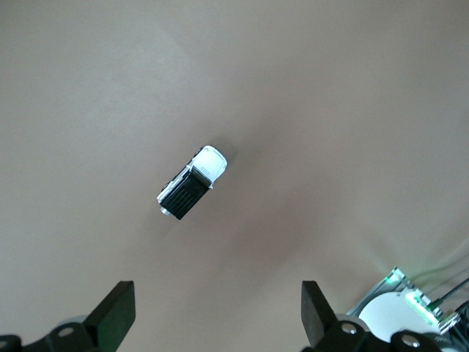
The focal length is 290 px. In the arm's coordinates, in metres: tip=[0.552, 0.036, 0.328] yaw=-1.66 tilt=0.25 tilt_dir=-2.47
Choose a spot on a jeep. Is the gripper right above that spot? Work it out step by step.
Jeep: pixel (191, 184)
Where the gripper would land: (196, 169)
Offset right in the image ≈ -0.009 m
Offset up in the image ≈ -0.021 m
Image right, in the arm's axes = (cos(yaw), sin(yaw)) = (cos(-1.66), sin(-1.66)) = (-0.089, -0.996)
Image up, in the arm's axes = (-sin(yaw), cos(yaw)) = (0.996, -0.089)
Move = offset right × image right + offset up × image up = -0.009 × (-0.089, -0.996) + (-0.021) × (0.996, -0.089) = (-0.020, 0.011) m
Target = tip + move = (0.552, 0.036) + (-0.020, 0.011) = (0.532, 0.047) m
Distance to move = √((-0.020)² + 0.011²) = 0.023 m
Lined up (within 0.02 m)? 0.023 ≥ 0.02, so no
